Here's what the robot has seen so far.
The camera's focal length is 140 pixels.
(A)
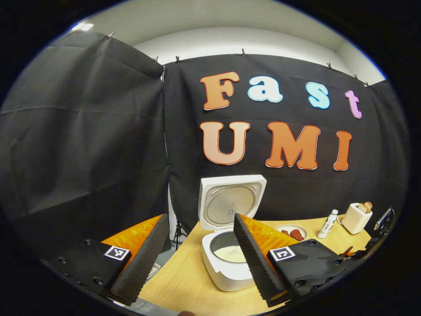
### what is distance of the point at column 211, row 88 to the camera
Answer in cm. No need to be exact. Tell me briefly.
That's 87 centimeters.

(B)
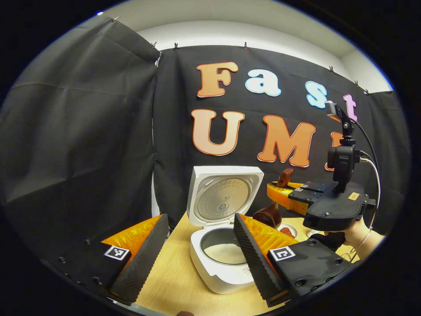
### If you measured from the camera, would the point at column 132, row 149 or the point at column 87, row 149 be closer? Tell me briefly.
The point at column 87, row 149 is in front.

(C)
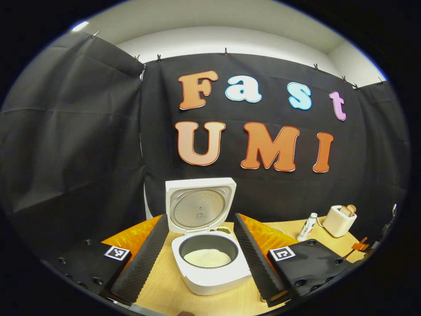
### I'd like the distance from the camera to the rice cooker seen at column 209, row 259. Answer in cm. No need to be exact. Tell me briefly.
The rice cooker seen at column 209, row 259 sits about 40 centimeters away.

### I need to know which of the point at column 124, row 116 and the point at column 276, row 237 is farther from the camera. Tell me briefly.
The point at column 124, row 116, it's more distant.

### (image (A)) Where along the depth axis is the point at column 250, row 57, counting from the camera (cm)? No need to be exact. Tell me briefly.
That's 77 centimeters.

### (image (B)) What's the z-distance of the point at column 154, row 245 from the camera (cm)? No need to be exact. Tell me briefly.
Looks like 9 centimeters.

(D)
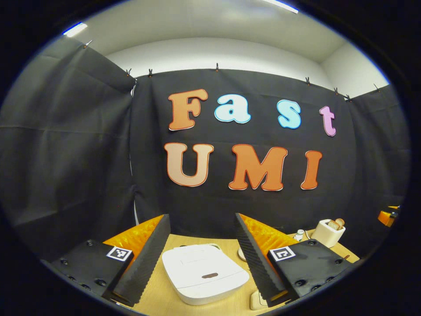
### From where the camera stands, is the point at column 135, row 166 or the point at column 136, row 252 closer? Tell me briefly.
Pretty sure it's the point at column 136, row 252.

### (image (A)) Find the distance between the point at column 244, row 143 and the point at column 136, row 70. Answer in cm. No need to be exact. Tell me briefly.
Best guess: 91 centimeters.

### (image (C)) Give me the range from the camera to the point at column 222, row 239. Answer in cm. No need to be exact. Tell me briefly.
Estimated at 40 centimeters.

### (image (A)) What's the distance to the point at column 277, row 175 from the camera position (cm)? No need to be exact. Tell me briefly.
About 80 centimeters.

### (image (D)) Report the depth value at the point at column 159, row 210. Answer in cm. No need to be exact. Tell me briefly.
The depth is 89 centimeters.

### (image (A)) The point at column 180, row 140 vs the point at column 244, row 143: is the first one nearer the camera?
No

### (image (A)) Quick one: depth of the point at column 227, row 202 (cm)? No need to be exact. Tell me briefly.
Roughly 41 centimeters.

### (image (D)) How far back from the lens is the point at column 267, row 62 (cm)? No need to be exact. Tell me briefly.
Approximately 90 centimeters.

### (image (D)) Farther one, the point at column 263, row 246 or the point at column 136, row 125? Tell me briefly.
I'd go with the point at column 136, row 125.

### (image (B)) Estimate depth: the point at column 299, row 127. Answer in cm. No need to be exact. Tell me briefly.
Somewhere near 71 centimeters.

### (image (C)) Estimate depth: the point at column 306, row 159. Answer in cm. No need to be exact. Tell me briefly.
75 centimeters.

